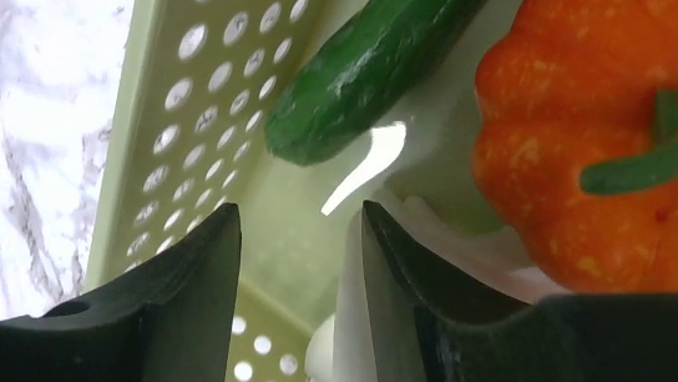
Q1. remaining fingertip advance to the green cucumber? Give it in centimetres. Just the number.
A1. 2.7

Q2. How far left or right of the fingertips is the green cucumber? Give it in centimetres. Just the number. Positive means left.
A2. -3.1

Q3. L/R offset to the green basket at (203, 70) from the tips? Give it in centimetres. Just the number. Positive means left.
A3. 2.3

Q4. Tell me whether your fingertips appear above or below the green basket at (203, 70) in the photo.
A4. Below.

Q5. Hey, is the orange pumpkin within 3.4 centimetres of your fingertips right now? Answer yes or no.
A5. No.

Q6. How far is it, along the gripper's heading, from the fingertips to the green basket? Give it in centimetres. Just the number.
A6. 1.3

